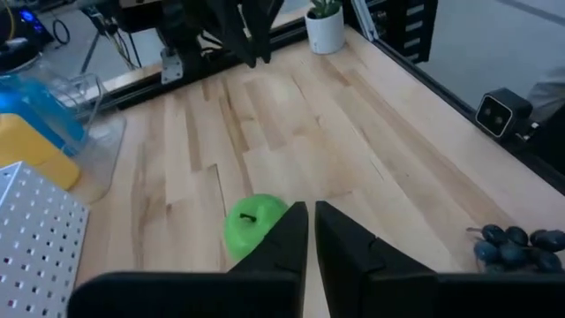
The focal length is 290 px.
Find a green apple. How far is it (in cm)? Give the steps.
Pixel: (258, 211)
Edges: (226, 248), (270, 195)
Span in the image = √((270 − 226)² + (248 − 195)²) = 69 px
Real span ≈ 7.2 cm
Depth = focal length × real span ÷ span in the image = 290 × 7.2 ÷ 69 = 30.3 cm
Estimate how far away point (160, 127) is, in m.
0.56
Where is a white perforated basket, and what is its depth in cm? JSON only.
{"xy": [44, 216], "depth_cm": 36.7}
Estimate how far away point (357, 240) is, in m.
0.07
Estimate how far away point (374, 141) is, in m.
0.41
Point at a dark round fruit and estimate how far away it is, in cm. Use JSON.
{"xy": [516, 234], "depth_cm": 26.4}
